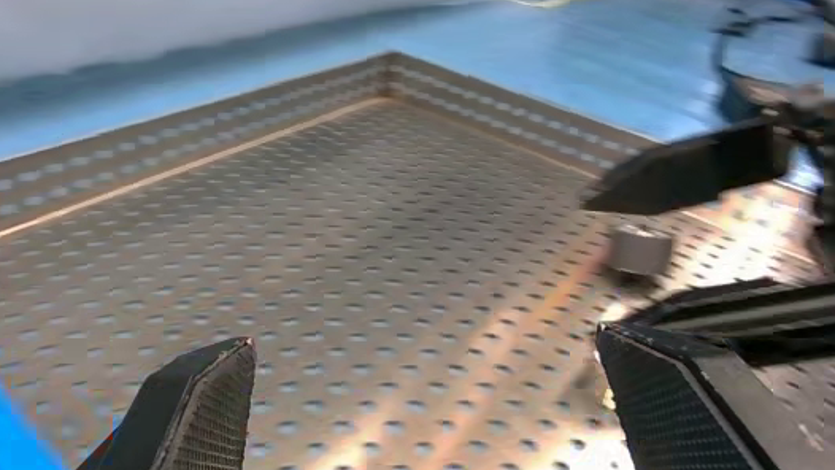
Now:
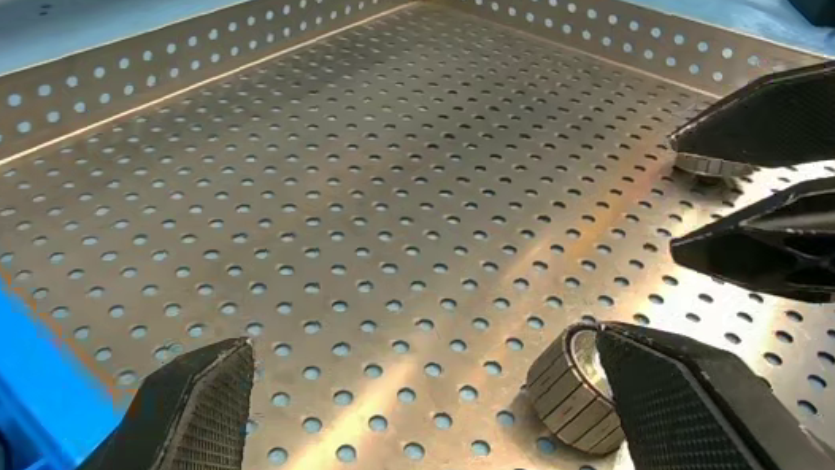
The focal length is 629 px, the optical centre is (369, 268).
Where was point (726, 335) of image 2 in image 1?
hidden
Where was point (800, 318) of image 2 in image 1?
hidden
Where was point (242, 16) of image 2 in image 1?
[219, 111]
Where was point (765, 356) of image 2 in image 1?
hidden
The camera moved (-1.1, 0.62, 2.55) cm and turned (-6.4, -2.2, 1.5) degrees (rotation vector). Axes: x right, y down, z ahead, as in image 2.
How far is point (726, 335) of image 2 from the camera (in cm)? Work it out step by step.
Match in image 1: hidden, so can't triangulate
Depth: about 24.3 cm
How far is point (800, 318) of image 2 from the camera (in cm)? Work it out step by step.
Match in image 1: hidden, so can't triangulate
Depth: about 25.0 cm
